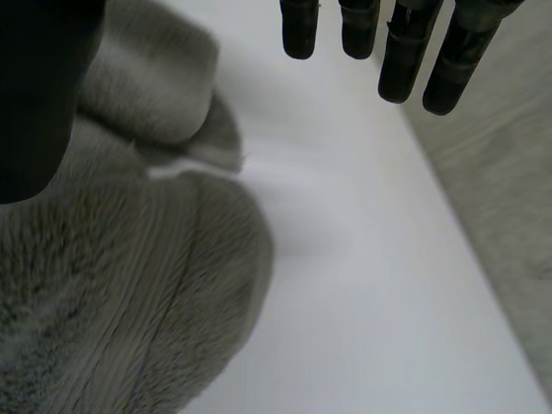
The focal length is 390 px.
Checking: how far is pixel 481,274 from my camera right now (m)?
0.555
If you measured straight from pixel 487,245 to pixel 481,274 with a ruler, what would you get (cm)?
4.3
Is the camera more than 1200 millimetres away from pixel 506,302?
no
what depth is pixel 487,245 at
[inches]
22.1
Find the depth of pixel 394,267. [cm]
41.9
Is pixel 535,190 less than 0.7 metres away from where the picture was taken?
yes
